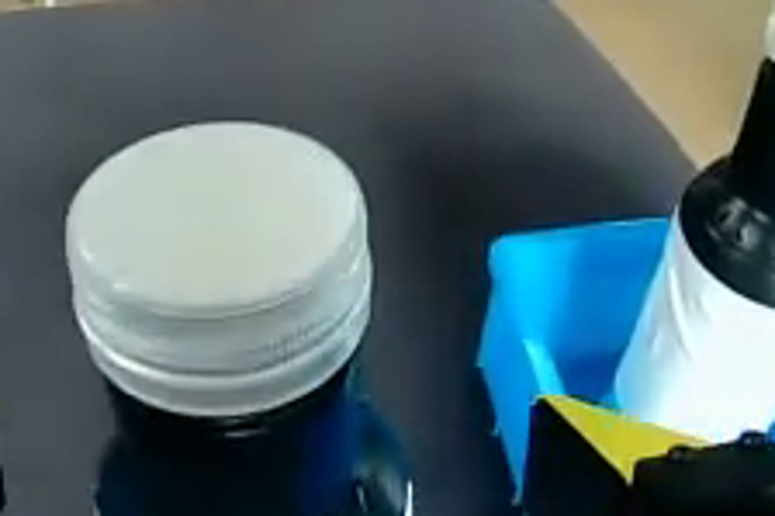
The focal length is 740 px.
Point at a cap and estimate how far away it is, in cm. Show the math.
Location: (216, 240)
Opposite edges: (76, 289), (367, 250)
Size in pixels = sqrt((367 - 76)^2 + (289 - 250)^2) = 294 px
Actual size ≈ 3.6 cm
Depth = focal length * actual size / size in pixels = 740 * 3.6 / 294 = 9.1 cm
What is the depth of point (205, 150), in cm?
10.1
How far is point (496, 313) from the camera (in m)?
0.275
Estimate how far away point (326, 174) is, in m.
0.097
